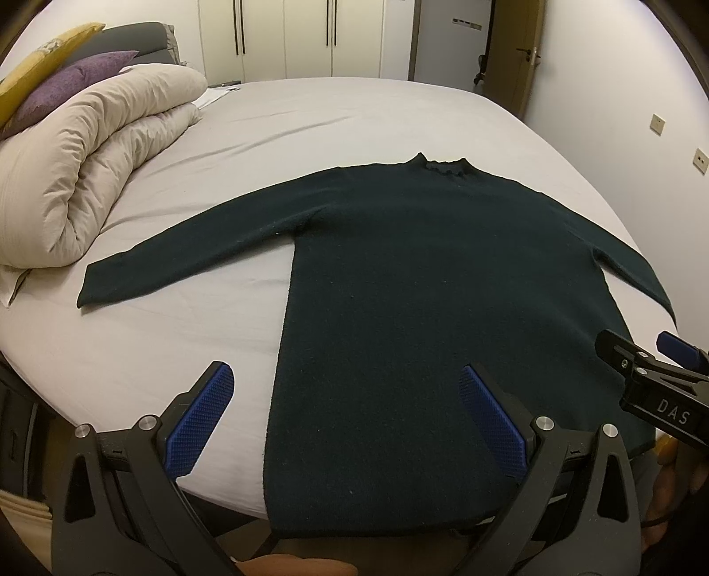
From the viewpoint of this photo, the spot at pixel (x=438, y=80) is 2.57 metres away.
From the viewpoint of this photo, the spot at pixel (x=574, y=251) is 0.38 metres away.
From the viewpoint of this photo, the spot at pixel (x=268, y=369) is 0.28 metres away.
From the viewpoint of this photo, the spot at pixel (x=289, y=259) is 0.37 metres away.
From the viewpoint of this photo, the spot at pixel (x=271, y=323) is 0.31 metres away.
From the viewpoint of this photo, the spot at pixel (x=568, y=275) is 0.34 metres away.
